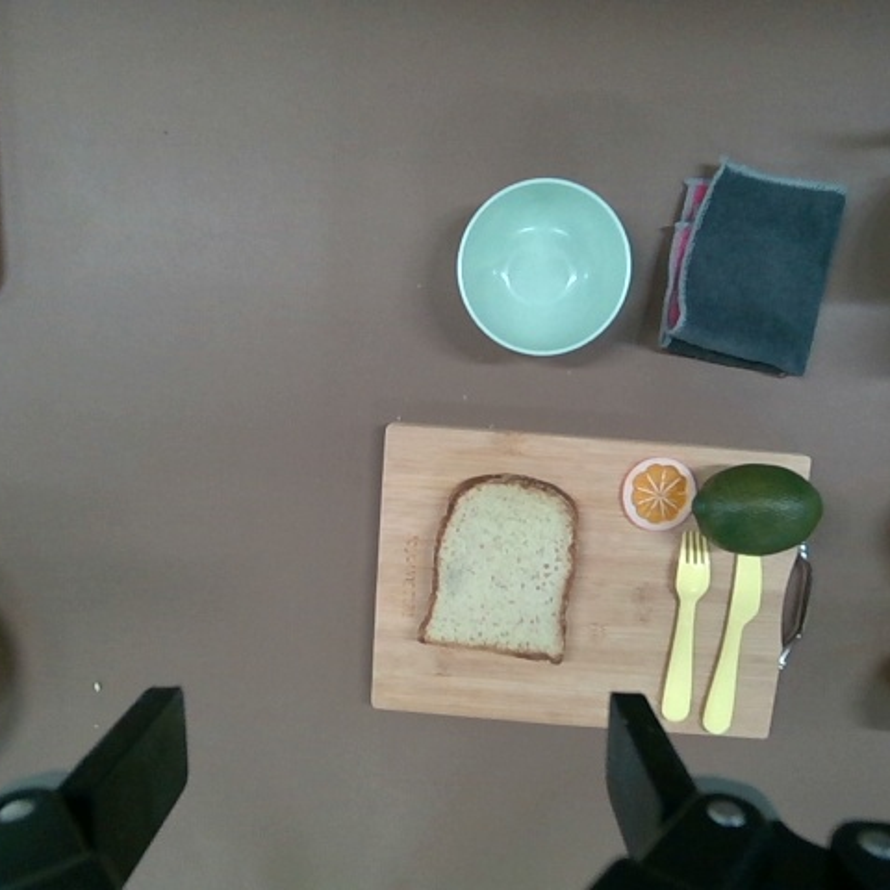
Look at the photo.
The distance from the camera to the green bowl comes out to 53.4 cm.
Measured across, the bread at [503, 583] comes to 11.0 cm.
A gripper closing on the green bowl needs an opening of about 12.0 cm.
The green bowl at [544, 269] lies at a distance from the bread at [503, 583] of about 24.4 cm.
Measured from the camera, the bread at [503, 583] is 57.0 cm away.
